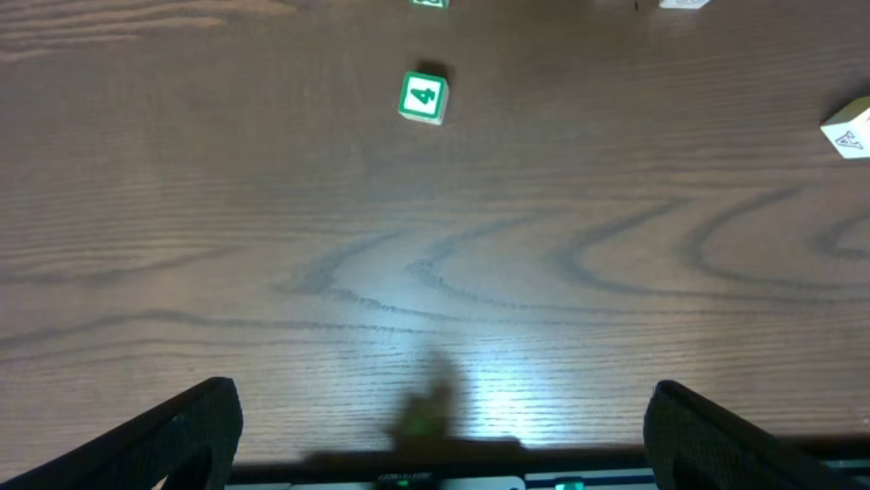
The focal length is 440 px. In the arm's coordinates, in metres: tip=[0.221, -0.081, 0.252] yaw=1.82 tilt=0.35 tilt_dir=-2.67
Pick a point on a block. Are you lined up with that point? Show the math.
Block: at (847, 127)
Spot straight below the gripper: (463, 249)
Offset right in the image ≈ 0.258 m
Offset up in the image ≈ 0.093 m
Image right, in the arm's axes = (cos(yaw), sin(yaw)) = (cos(1.82), sin(1.82)) = (-0.247, 0.969)
Image up, in the arm's axes = (-sin(yaw), cos(yaw)) = (-0.969, -0.247)
Move = offset right × image right + offset up × image up = 0.258 × (-0.247, 0.969) + 0.093 × (-0.969, -0.247) = (-0.154, 0.227) m
Target = tip + move = (0.221, -0.081) + (-0.154, 0.227) = (0.067, 0.146) m
Length of the move = √((-0.154)² + 0.227²) = 0.274 m
Lined up (within 0.02 m)? 0.274 ≥ 0.02, so no
